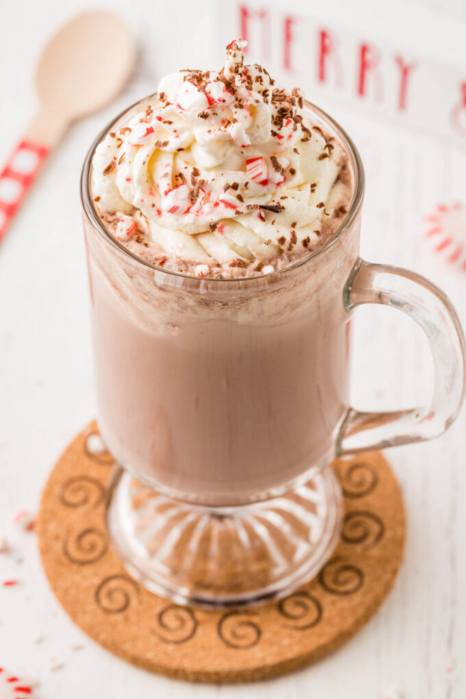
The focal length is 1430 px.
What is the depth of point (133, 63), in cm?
57.7
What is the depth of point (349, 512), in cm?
44.3
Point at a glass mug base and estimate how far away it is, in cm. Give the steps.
Position in the image: (224, 542)
Edge pixels: (113, 544), (337, 539)
Span in the image = √((337 - 113)² + (544 - 539)²) = 224 px
Real span ≈ 6.9 cm
Depth = focal length × real span / span in the image = 1430 × 6.9 / 224 = 44.0 cm
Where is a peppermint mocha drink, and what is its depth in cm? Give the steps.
Position in the image: (219, 286)
Edge pixels: (219, 502), (229, 44)
Span in the image = √((229 - 219)² + (502 - 44)²) = 458 px
Real span ≈ 11.6 cm
Depth = focal length × real span / span in the image = 1430 × 11.6 / 458 = 36.2 cm
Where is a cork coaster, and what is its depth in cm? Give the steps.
Position in the image: (216, 630)
Edge pixels: (45, 571), (389, 588)
Span in the image = √((389 - 45)² + (588 - 571)²) = 344 px
Real span ≈ 10.2 cm
Depth = focal length × real span / span in the image = 1430 × 10.2 / 344 = 42.4 cm
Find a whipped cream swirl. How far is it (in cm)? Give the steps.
Position in the image: (218, 172)
Edge pixels: (93, 182), (342, 164)
Span in the image = √((342 - 93)² + (182 - 164)²) = 250 px
Real span ≈ 6.2 cm
Depth = focal length × real span / span in the image = 1430 × 6.2 / 250 = 35.5 cm
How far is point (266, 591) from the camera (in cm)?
42.6
